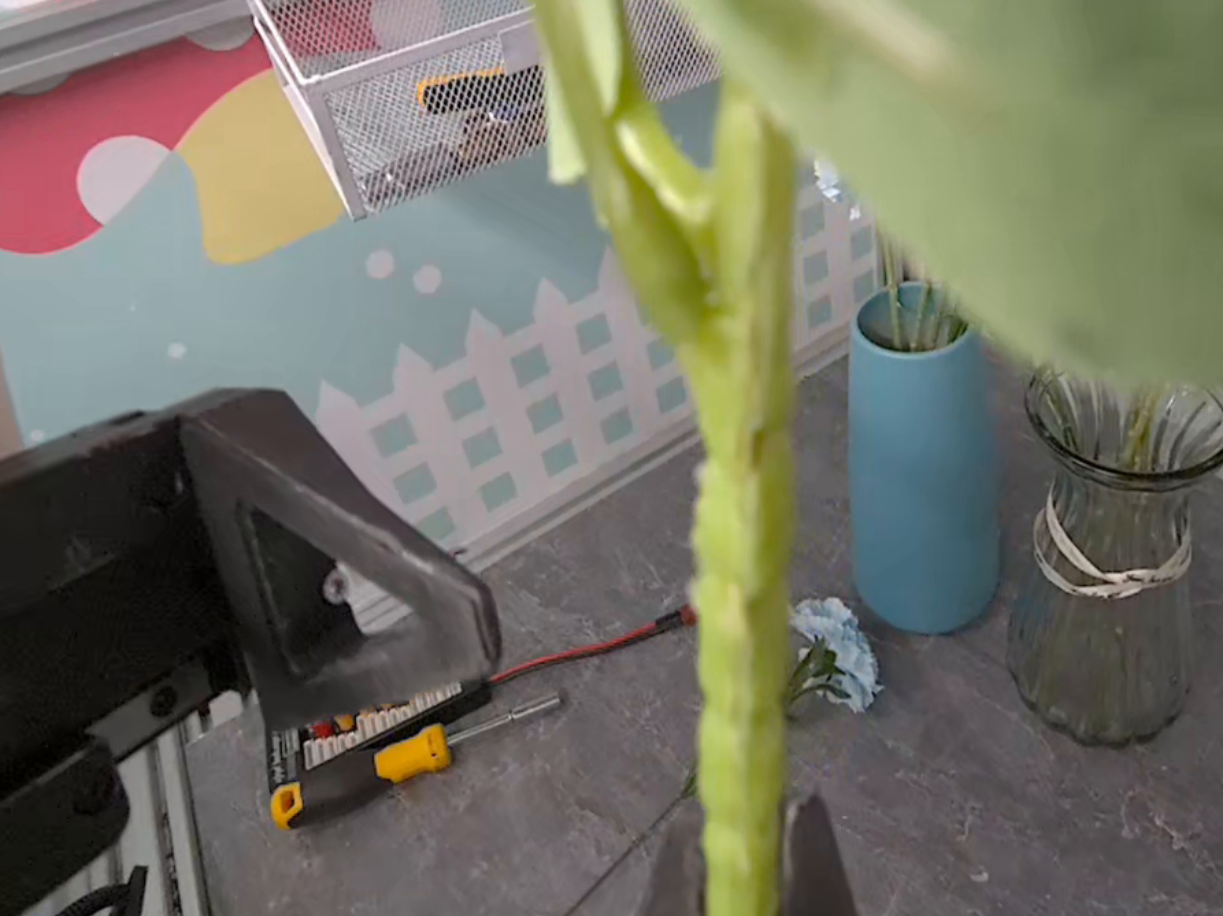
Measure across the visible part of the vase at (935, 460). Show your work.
True size ≈ 8.8 cm
Edges: (848, 463), (995, 458)
Apparent size = √((995 − 848)² + (463 − 458)²) = 147 px
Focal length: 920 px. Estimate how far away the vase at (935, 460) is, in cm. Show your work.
Distance = focal length × true size ÷ apparent size = 920 × 8.8 ÷ 147 = 55.1 cm
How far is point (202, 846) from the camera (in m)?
0.581
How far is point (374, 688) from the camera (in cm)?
17.5
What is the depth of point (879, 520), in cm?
58.2
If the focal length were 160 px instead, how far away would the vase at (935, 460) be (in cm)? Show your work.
Distance = focal length × true size ÷ apparent size = 160 × 8.8 ÷ 147 = 9.6 cm
